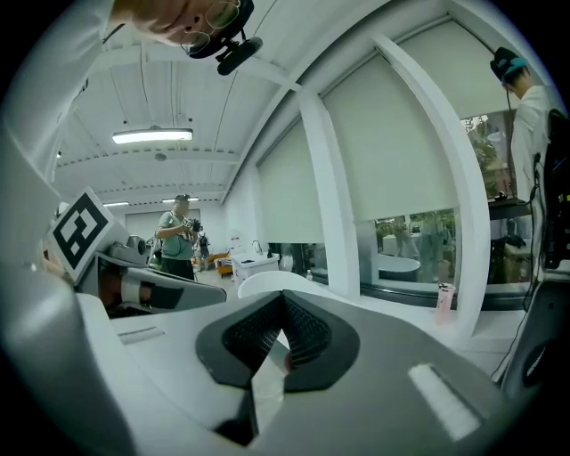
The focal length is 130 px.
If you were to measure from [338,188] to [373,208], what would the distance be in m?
0.320

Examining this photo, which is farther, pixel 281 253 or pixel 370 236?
pixel 281 253

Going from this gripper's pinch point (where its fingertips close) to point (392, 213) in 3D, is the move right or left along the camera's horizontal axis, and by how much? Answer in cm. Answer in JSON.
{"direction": "right", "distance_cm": 76.8}

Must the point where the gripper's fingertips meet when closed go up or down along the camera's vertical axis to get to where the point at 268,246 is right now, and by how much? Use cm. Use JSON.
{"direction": "down", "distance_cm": 33.6}

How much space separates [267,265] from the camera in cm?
179.0

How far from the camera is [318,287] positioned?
120.2cm

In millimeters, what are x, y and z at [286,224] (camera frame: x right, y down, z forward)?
(20, -24, 1947)

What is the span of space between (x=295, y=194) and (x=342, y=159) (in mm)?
748

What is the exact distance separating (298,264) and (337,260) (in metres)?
0.975

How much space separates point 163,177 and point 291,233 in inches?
153.90

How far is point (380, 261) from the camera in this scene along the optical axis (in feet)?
3.673

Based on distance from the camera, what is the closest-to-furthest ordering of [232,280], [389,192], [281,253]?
[389,192]
[281,253]
[232,280]

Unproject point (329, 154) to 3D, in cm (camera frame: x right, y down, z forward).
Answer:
(38.7, -62.0, 105.2)

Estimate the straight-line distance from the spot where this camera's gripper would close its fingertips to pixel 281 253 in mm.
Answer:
2413

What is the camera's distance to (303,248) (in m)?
2.032

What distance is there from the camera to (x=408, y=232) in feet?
2.930

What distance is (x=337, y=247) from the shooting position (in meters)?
1.064

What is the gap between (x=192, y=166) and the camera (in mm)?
2831

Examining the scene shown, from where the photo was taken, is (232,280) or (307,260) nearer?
(307,260)

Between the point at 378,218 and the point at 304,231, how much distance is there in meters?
0.880

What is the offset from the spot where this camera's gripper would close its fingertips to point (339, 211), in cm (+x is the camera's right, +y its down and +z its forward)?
(44.3, -17.3, 92.1)

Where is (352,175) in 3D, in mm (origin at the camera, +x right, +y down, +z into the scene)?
(577, -435, 1050)

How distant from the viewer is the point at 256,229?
8.383 feet

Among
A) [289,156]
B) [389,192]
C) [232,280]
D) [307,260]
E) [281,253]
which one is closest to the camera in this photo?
[389,192]

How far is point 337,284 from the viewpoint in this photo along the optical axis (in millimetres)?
1075

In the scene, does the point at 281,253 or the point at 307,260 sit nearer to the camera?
the point at 307,260

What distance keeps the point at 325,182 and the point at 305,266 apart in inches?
53.23
